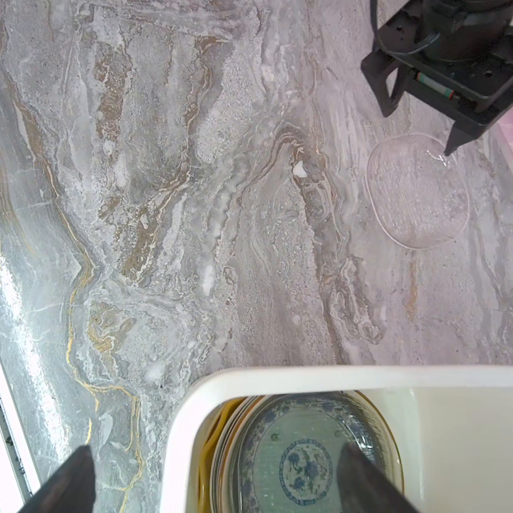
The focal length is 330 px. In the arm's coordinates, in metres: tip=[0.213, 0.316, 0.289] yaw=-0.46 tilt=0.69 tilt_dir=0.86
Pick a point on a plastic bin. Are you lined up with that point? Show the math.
Plastic bin: pixel (405, 377)
Going straight down, the gripper lands at: (179, 407)
Offset right in the image ≈ 0.144 m
Offset up in the image ≈ 0.014 m
Image right, in the arm's axes = (cos(yaw), sin(yaw)) = (cos(-0.46), sin(-0.46)) = (0.896, -0.444)
Image up, in the arm's axes = (-sin(yaw), cos(yaw)) = (0.444, 0.896)
Move = offset right × image right + offset up × image up = 0.144 × (0.896, -0.444) + 0.014 × (0.444, 0.896) = (0.135, -0.051) m
New position = tip + move = (0.213, 0.316) + (0.135, -0.051) = (0.348, 0.265) m
Length of the move = √(0.135² + (-0.051)²) = 0.144 m
Lined up (within 0.02 m)? 0.144 ≥ 0.02, so no
